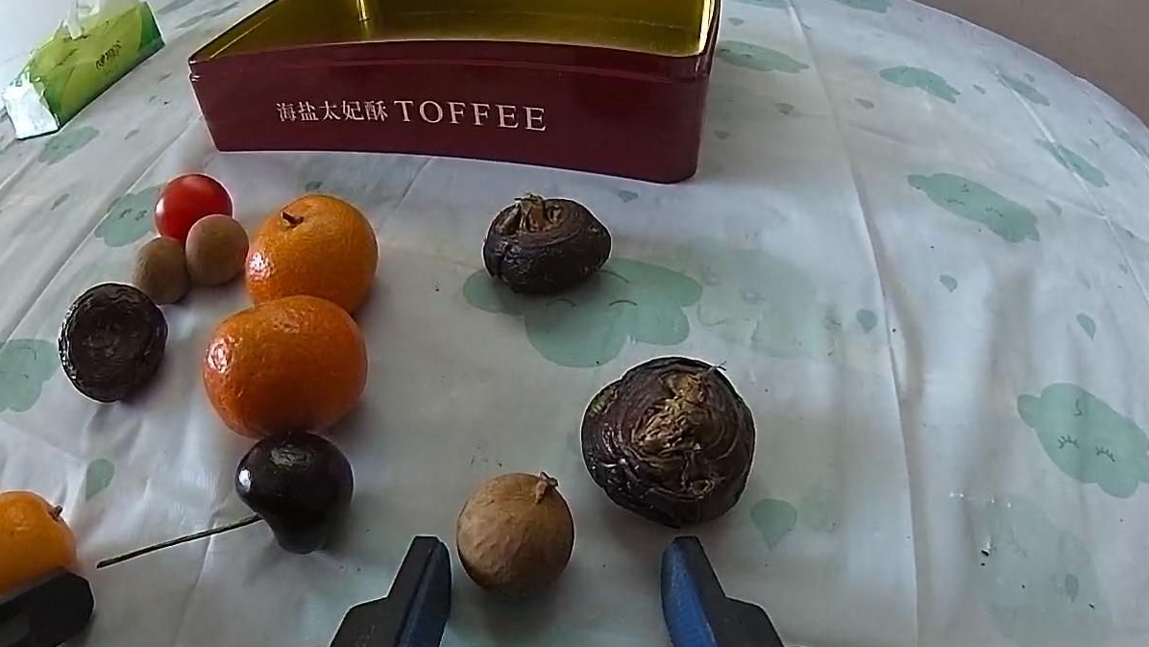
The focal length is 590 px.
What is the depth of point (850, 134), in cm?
23.5
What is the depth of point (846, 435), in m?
0.145
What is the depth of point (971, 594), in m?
0.117
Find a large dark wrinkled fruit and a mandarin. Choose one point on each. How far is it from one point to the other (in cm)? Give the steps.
Large dark wrinkled fruit: at (666, 440), depth ≈ 11.9 cm
Mandarin: at (281, 362), depth ≈ 12.3 cm
Difference in the image plane ≈ 8.6 cm
Depth difference = 12.3 - 11.9 = 0.4 cm
Total distance = √(difference in the image plane² + depth difference²) = √(8.6² + 0.4²) = 8.6 cm
